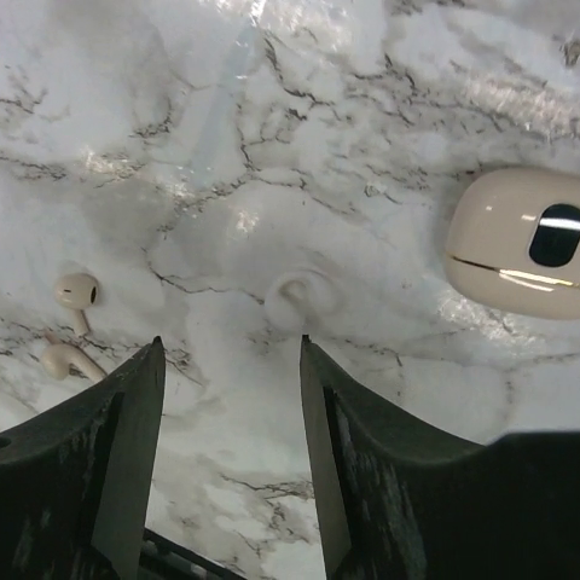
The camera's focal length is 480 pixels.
1. quick check: the white earbud located at (76, 289) left or right of the tool tip
Left
2. Camera view: the small peach round case located at (541, 238) left or right of the gripper?
Right
3. What forward advance puts the fingertips level with the small peach round case located at (541, 238)?
About 1.9 centimeters
